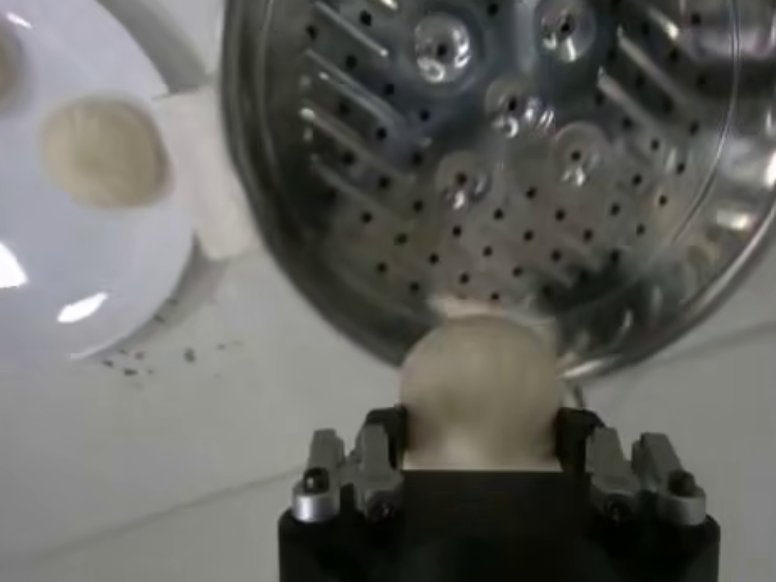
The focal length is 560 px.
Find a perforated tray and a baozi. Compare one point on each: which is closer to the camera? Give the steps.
Perforated tray: pixel (515, 128), depth: about 33.9 cm
Baozi: pixel (478, 387), depth: about 21.7 cm
Depths: 21.7 < 33.9
Answer: baozi
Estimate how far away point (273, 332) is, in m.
0.513
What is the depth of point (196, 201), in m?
0.281
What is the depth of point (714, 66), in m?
0.341
